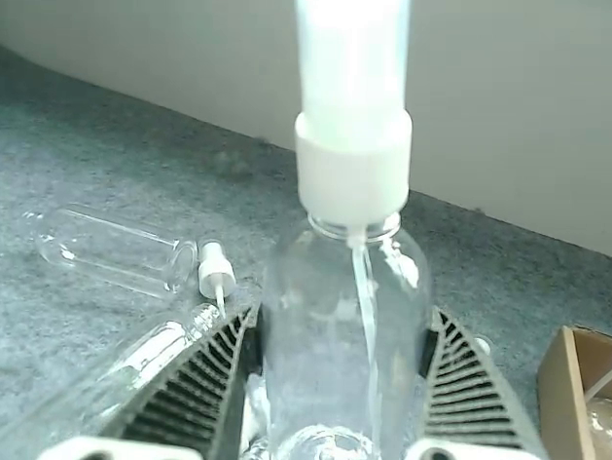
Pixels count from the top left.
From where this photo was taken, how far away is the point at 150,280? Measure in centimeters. 29.5 centimeters
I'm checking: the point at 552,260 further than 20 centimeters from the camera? yes
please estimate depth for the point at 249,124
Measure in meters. 0.505 meters
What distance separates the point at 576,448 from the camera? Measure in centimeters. 19.3 centimeters
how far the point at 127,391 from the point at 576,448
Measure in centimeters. 21.5 centimeters
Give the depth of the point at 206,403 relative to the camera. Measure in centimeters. 9.1 centimeters
